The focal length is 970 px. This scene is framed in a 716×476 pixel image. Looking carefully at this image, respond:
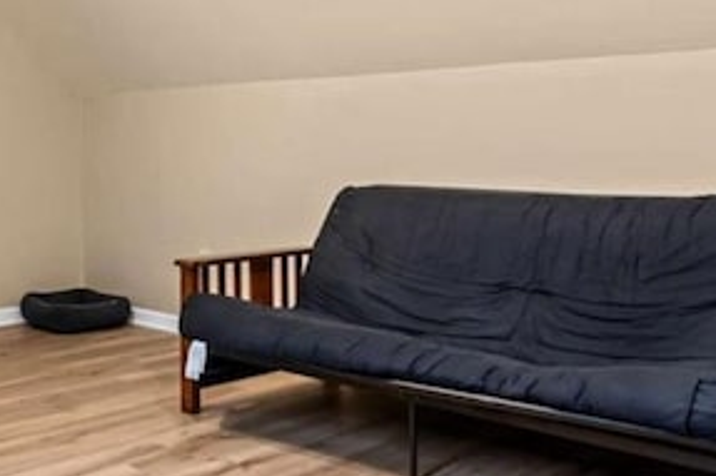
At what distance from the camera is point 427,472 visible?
2914 millimetres

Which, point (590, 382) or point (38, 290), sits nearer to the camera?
point (590, 382)

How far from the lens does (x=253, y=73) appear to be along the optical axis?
4.48m

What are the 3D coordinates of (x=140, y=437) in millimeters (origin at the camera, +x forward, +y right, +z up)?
(3155, -718, -659)

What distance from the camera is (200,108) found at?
479cm

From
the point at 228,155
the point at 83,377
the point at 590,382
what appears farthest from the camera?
the point at 228,155

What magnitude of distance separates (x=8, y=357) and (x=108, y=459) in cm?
163

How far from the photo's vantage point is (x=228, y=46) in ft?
14.4

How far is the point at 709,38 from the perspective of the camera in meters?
3.15

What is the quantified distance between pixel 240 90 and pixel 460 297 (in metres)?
1.79

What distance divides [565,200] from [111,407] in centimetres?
177

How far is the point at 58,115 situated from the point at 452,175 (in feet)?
8.34

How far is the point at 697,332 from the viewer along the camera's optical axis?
9.42ft

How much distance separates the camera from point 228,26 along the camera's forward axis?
4265mm

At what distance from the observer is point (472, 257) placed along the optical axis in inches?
134

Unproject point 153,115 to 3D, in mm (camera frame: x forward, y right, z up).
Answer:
(5013, -1076, 641)

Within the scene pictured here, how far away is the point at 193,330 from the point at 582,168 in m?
1.47

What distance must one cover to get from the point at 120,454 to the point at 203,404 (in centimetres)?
60

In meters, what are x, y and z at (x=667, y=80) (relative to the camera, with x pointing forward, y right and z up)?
(3.28, 1.00, 0.51)

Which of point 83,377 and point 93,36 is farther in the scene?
point 93,36

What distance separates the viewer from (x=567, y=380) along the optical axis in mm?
2527

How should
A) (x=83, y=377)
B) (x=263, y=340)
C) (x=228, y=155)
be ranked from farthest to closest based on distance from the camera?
1. (x=228, y=155)
2. (x=83, y=377)
3. (x=263, y=340)

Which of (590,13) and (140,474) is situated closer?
(140,474)
